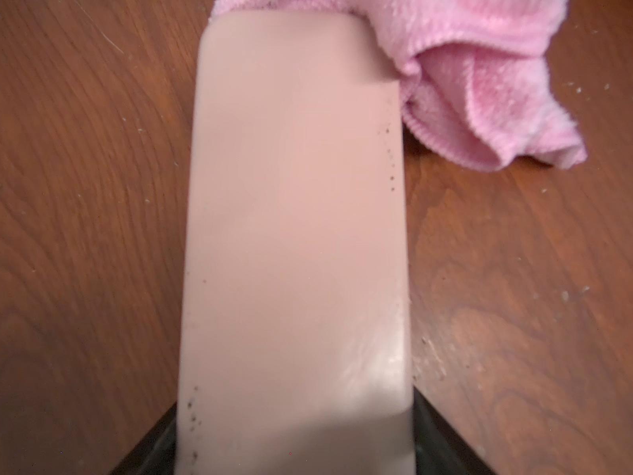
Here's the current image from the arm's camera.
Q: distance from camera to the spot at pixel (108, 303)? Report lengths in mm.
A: 98 mm.
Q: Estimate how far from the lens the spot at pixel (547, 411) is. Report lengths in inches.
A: 4.4 in.
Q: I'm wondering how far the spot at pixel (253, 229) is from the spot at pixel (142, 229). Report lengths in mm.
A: 56 mm.
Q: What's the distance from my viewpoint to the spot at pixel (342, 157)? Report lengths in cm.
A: 8.6 cm.
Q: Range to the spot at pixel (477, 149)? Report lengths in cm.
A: 9.9 cm.
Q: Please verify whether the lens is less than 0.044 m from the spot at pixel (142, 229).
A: No.
